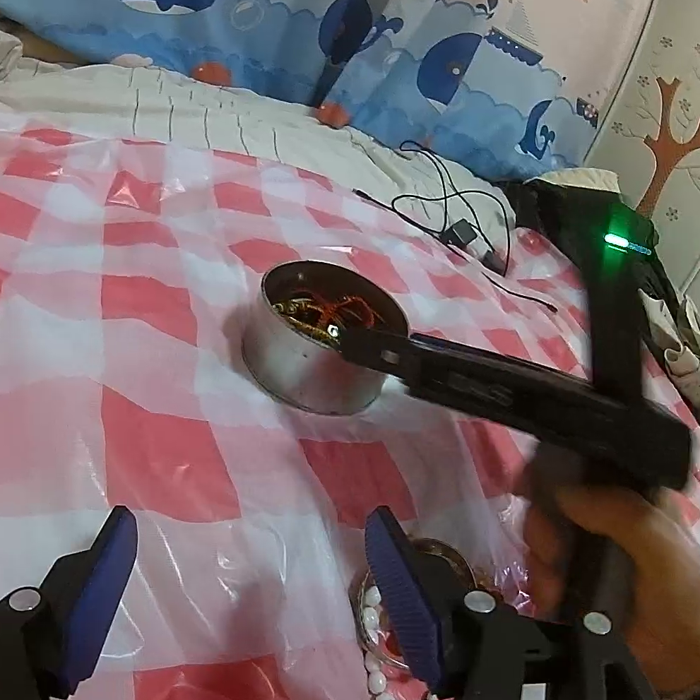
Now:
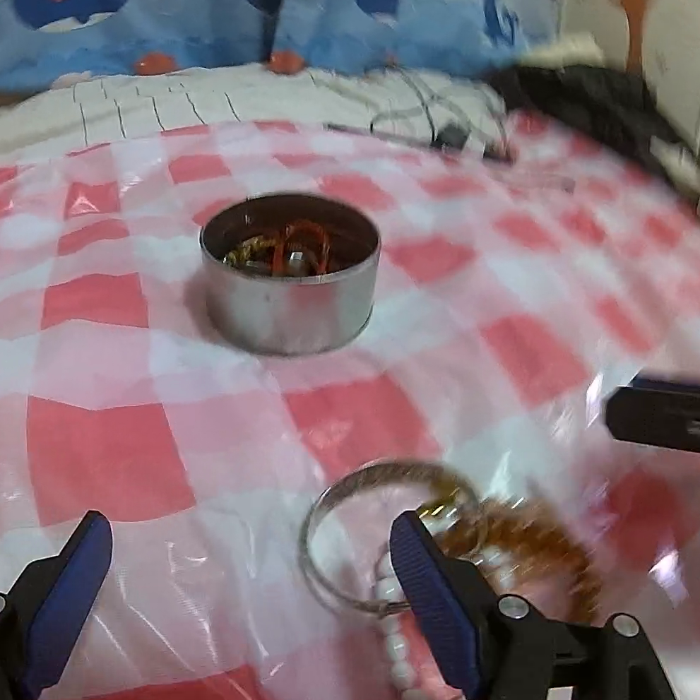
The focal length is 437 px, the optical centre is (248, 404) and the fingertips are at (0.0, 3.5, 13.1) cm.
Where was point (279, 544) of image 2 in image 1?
[303, 561]
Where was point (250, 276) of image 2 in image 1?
[297, 332]
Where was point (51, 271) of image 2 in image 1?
[103, 258]
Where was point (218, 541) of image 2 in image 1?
[255, 551]
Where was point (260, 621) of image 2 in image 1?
[287, 620]
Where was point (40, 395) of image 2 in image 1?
[101, 382]
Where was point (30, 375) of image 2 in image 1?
[91, 359]
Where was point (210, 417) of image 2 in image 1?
[247, 443]
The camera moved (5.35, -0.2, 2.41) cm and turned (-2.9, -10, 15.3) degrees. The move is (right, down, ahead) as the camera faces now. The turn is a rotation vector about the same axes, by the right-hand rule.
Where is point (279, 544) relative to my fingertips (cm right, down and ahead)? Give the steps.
Match in image 1: (303, 561)
Lens distortion: small
Without the rotation = (303, 561) rotated by (2.9, 10, -15.3) degrees = (419, 512)
Shift in x = 419 - 279 = 140 px
Pixels from centre = 419 - 248 = 171 px
Depth = (focal length · move right - pixels from centre · move ahead) / shift = (437 · 5.35 - 171 · 2.41) / 140 = (2337.95 - 412.11) / 140 = 1925.84 / 140 = 13.8 cm
Right of the camera ≈ 1.0 cm
Down from the camera ≈ 4.6 cm
From the fingertips = (right, down, depth) - fingertips = (1.0, 4.6, 13.8) - (0.0, 3.5, 13.1) = (1.0, 1.1, 0.7) cm
Between the fingers? maybe
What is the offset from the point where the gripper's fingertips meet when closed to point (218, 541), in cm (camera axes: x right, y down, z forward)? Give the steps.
Match in image 1: (255, 551)
Lens distortion: small
Without the rotation = (255, 551) rotated by (2.9, 10, -15.3) degrees = (367, 513)
Shift in x = 367 - 218 = 149 px
Pixels from centre = 367 - 248 = 119 px
Depth = (focal length · move right - pixels from centre · move ahead) / shift = (437 · 5.35 - 119 · 2.41) / 149 = (2337.95 - 286.79) / 149 = 2051.16 / 149 = 13.8 cm
Right of the camera ≈ -1.0 cm
Down from the camera ≈ 4.5 cm
From the fingertips = (right, down, depth) - fingertips = (-1.0, 4.5, 13.8) - (0.0, 3.5, 13.1) = (-1.0, 1.0, 0.7) cm
Between the fingers? maybe
